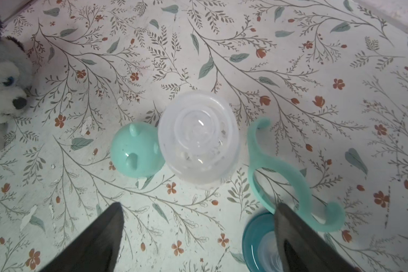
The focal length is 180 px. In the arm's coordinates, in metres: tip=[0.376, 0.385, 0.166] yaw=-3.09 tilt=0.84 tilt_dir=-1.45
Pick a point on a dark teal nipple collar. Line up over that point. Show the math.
Dark teal nipple collar: pixel (258, 241)
Going straight down, the gripper lands at: (208, 199)
Offset right in the picture: about 0.053 m
Offset up in the picture: about -0.038 m
Picture right, in the arm's axes = (cos(yaw), sin(yaw)) = (cos(-3.09), sin(-3.09)) = (-0.999, -0.052)
Picture up, in the arm's axes = (-sin(yaw), cos(yaw)) = (0.052, -0.999)
Move = offset right * picture right + offset up * picture up = 0.053 * (-0.999, -0.052) + (-0.038) * (0.052, -0.999) = (-0.055, 0.035) m
Target = tip + move = (0.376, 0.385) + (-0.055, 0.035) = (0.321, 0.420) m
Length of the move = sqrt((-0.055)^2 + 0.035^2) = 0.065 m
Lined up to begin with (within 0.02 m)? 0.065 >= 0.02, so no
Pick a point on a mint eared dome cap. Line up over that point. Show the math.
Mint eared dome cap: pixel (135, 152)
Going straight down, the gripper lands at: (208, 199)
Offset right in the picture: about -0.080 m
Offset up in the picture: about 0.046 m
Picture right, in the arm's axes = (cos(yaw), sin(yaw)) = (cos(-3.09), sin(-3.09)) = (-0.999, -0.052)
Picture up, in the arm's axes = (-sin(yaw), cos(yaw)) = (0.052, -0.999)
Move = offset right * picture right + offset up * picture up = -0.080 * (-0.999, -0.052) + 0.046 * (0.052, -0.999) = (0.082, -0.042) m
Target = tip + move = (0.376, 0.385) + (0.082, -0.042) = (0.458, 0.343) m
Length of the move = sqrt(0.082^2 + (-0.042)^2) = 0.092 m
Lined up to begin with (within 0.02 m)? 0.092 >= 0.02, so no
